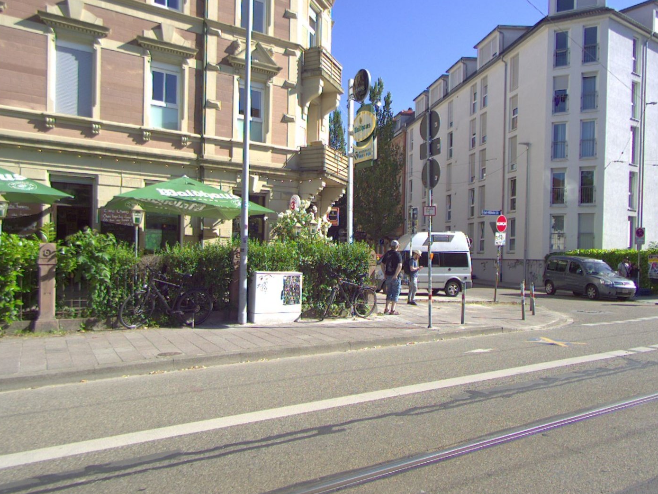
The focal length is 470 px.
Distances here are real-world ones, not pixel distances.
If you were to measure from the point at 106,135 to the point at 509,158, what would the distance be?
1071 inches

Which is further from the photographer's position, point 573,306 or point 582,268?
point 582,268

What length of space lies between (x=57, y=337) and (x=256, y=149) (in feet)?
33.3

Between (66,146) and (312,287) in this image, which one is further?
(66,146)

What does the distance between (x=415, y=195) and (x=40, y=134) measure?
40481 millimetres

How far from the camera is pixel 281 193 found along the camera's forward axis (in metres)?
16.7

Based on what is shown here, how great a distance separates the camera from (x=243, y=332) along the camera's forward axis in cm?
822

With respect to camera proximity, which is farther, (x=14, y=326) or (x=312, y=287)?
(x=312, y=287)

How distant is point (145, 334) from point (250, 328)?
1856mm

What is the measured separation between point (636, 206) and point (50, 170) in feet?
107

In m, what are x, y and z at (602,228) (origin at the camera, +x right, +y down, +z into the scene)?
(16.26, -1.06, 28.50)

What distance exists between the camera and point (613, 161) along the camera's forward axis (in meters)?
29.1

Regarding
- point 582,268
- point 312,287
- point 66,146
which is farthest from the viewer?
point 582,268

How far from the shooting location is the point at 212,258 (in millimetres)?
9344

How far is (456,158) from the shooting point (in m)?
40.4

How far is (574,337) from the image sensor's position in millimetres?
9062

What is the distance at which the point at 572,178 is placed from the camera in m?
28.7

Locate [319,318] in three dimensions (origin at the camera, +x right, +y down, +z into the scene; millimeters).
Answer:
(-202, 1488, 10053)

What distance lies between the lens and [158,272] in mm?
8861

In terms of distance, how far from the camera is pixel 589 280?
2041cm

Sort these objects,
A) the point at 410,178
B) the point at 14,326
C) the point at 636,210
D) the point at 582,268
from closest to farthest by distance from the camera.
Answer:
1. the point at 14,326
2. the point at 582,268
3. the point at 636,210
4. the point at 410,178

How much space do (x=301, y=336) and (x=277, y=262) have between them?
2.53 m

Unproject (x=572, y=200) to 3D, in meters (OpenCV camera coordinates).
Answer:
(14.60, -2.66, 28.75)
